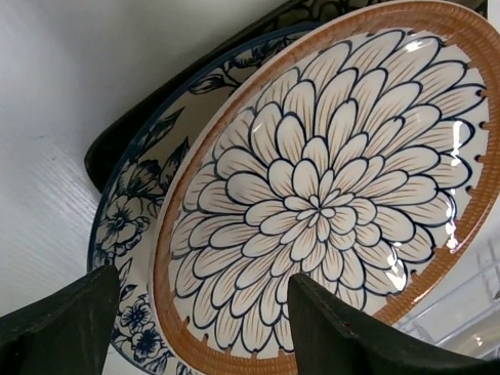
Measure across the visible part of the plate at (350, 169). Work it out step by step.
Actual size ≈ 19.0 cm
Opposite edges: (174, 349), (494, 29)
Apparent size = √((494 − 174)² + (349 − 29)²) = 453 px
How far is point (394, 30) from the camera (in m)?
0.150
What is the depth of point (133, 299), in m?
0.204
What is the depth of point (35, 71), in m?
0.165
